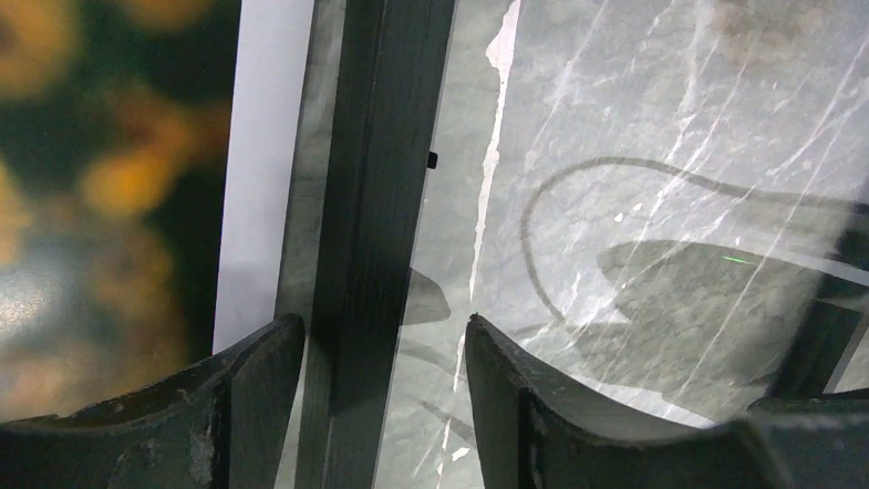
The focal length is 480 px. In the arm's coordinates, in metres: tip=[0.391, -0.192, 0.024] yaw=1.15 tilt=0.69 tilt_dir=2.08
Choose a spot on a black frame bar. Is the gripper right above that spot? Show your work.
Black frame bar: at (397, 27)
Spot straight below the gripper: (378, 321)
Error right in the image ≈ 0.001 m
Error up in the image ≈ 0.081 m
Image right, in the arm's axes = (cos(yaw), sin(yaw)) = (cos(1.15), sin(1.15)) = (0.408, 0.913)
Image up, in the arm's axes = (-sin(yaw), cos(yaw)) = (-0.913, 0.408)
Move = error right × image right + error up × image up = 0.001 × (0.408, 0.913) + 0.081 × (-0.913, 0.408) = (-0.074, 0.034) m
Target = tip + move = (0.391, -0.192) + (-0.074, 0.034) = (0.317, -0.158) m
Distance to move = √((-0.074)² + 0.034²) = 0.081 m
Lined up (within 0.02 m)? 0.081 ≥ 0.02, so no
